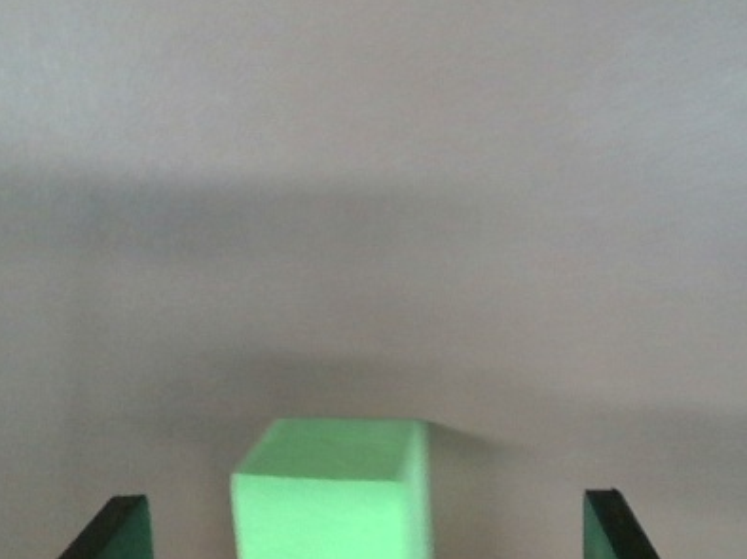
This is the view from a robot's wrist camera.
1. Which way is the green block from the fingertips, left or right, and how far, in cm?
Best guess: 1.7 cm left.
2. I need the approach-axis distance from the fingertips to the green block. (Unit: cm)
7.5 cm more.
